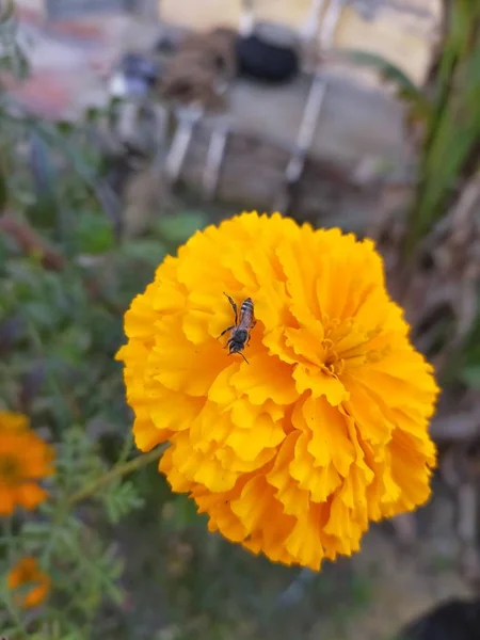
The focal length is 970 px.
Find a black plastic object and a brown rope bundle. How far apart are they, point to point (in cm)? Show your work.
Black plastic object: at (266, 60), depth ≈ 197.5 cm
Brown rope bundle: at (202, 69), depth ≈ 186.4 cm
Offset in the image plane ≈ 13.5 cm
Depth offset = 197.5 − 186.4 = 11.1 cm
Straight-line distance = √(offset in the image plane² + depth offset²) = √(13.5² + 11.1²) = 17.5 cm
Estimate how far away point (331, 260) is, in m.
0.856
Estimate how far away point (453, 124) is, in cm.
132.0
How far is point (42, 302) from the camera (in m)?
1.052
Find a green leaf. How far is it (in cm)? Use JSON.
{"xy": [390, 77], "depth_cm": 138.1}
